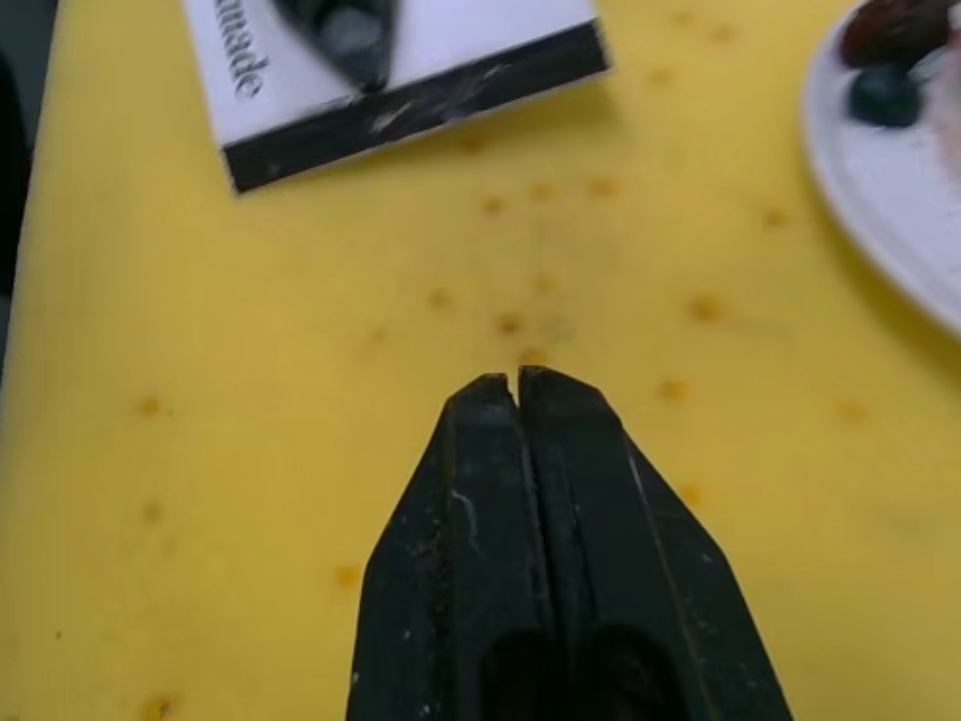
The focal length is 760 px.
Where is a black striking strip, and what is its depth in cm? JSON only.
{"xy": [414, 107], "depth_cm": 15.6}
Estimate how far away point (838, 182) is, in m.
0.140
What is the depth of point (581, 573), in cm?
6.2
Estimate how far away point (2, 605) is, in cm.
11.7
